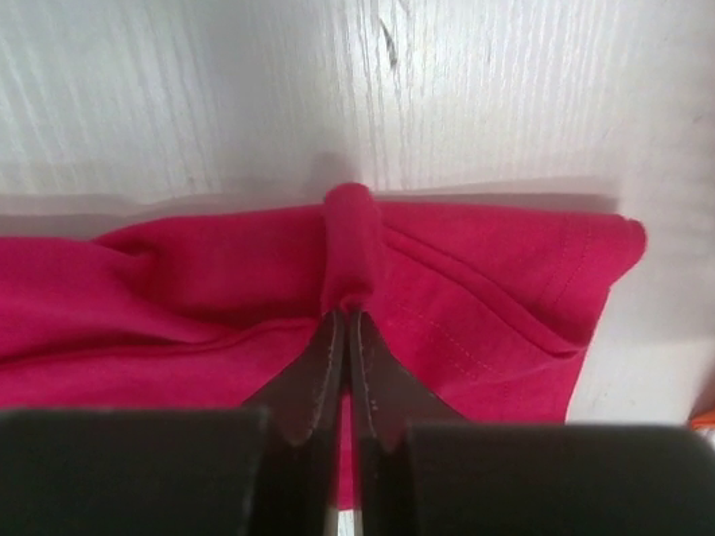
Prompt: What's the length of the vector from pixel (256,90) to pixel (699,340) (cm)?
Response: about 21.3 cm

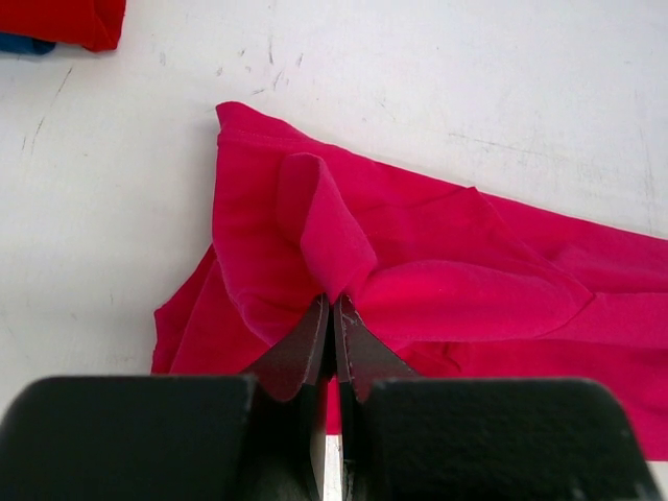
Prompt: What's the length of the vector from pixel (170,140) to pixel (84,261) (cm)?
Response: about 8.8 cm

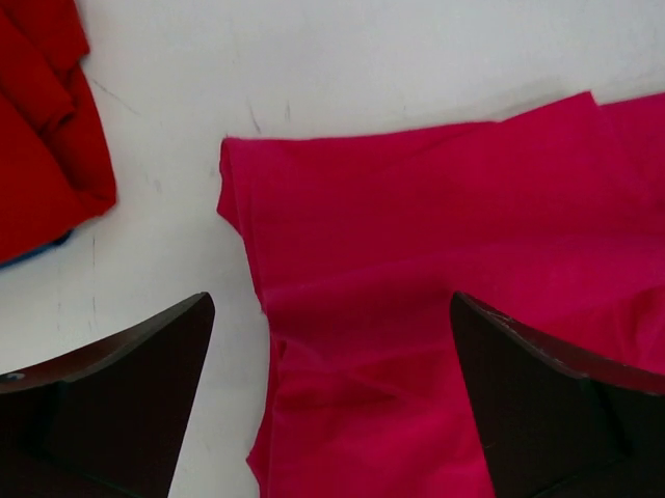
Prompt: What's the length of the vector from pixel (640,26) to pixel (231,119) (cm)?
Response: about 22.1 cm

